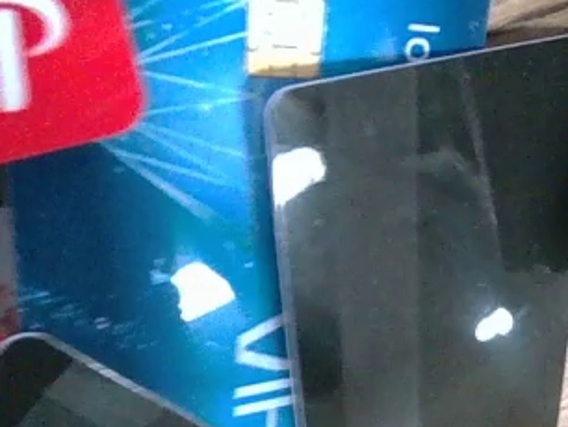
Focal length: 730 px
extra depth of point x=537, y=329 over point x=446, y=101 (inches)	0.9
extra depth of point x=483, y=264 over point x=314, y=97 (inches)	0.8
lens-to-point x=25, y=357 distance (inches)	3.0
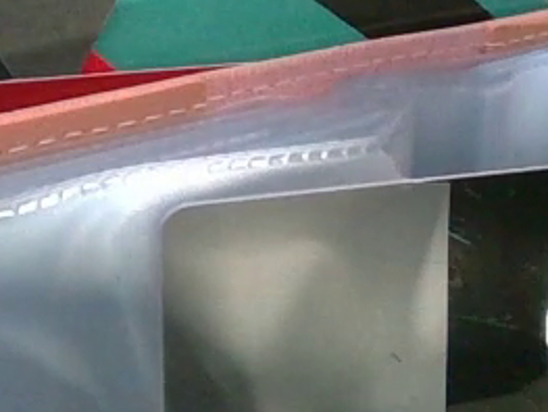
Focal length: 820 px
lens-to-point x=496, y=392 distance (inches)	4.2
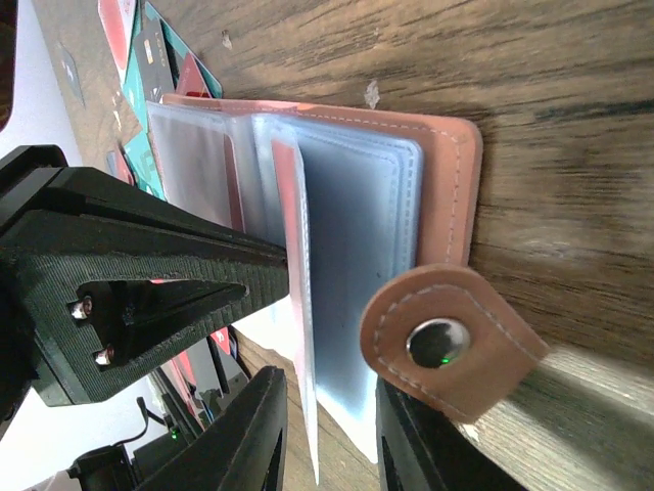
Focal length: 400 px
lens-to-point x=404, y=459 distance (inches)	2.8
